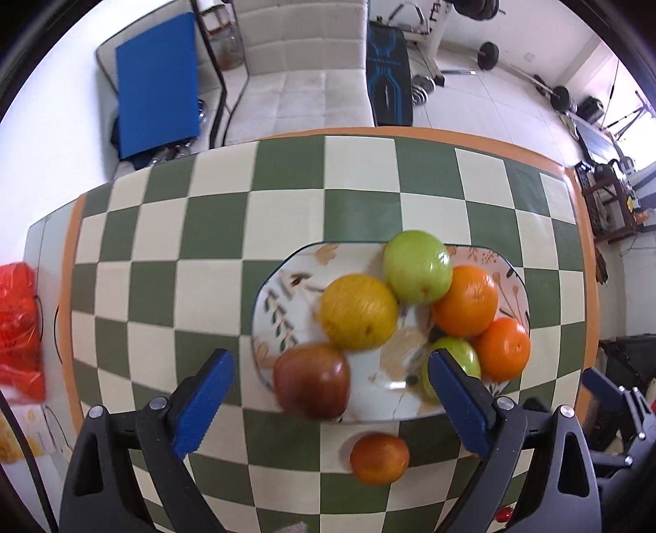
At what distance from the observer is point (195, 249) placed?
24.4cm

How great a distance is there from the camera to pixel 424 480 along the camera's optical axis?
0.683 ft

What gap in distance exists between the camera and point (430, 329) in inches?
8.86

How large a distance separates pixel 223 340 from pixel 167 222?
15.5cm

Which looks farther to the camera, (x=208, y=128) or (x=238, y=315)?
(x=208, y=128)

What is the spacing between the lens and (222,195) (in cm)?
25.2

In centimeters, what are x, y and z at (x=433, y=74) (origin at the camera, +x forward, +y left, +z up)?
(112.8, -67.3, 133.1)

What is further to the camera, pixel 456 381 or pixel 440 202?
pixel 440 202

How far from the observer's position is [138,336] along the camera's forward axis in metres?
0.232

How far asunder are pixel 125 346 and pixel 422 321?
347mm

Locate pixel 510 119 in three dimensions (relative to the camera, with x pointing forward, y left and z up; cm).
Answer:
(111.4, -122.2, 107.3)

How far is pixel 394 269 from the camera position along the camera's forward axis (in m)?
0.177

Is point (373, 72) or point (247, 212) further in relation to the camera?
point (373, 72)

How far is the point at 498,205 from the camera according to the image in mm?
249

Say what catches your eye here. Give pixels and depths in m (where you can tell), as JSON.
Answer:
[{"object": "blue board", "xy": [158, 82]}, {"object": "white sofa", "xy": [295, 78], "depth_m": 0.631}, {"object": "small orange mandarin", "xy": [379, 456], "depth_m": 0.174}, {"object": "floral plate", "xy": [286, 282], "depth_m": 0.219}, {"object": "red bag", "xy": [18, 328]}, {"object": "green apple", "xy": [417, 267], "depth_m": 0.168}]

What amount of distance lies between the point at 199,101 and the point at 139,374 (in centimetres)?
83.8

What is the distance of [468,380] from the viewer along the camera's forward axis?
0.083 m

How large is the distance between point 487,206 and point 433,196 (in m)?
0.073
